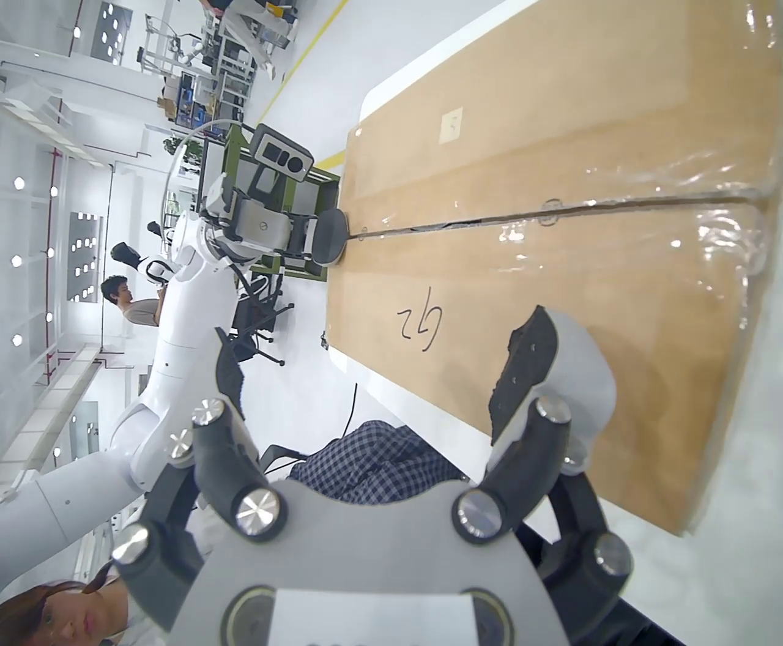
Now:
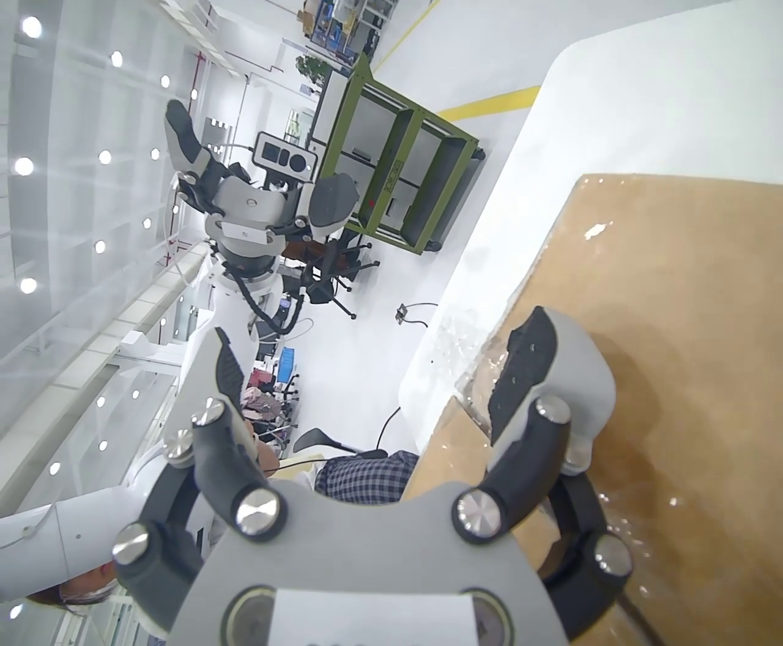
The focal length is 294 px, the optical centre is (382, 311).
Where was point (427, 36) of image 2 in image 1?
[286, 108]
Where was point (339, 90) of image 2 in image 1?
[218, 158]
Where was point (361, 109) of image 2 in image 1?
[242, 170]
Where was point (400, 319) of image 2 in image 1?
[326, 345]
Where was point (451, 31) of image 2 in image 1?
[305, 101]
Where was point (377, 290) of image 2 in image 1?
[298, 331]
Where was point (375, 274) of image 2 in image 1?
[293, 316]
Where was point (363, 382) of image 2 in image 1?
[308, 422]
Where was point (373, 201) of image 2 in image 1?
hidden
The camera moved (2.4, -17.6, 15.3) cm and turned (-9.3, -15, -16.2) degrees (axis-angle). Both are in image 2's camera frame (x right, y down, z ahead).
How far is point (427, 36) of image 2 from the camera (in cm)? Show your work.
Match in image 1: (286, 108)
Lens distortion: too large to triangulate
Depth by eye ≈ 254.3 cm
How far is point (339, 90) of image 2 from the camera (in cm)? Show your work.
Match in image 1: (218, 158)
Lens distortion: too large to triangulate
Depth by eye ≈ 143.2 cm
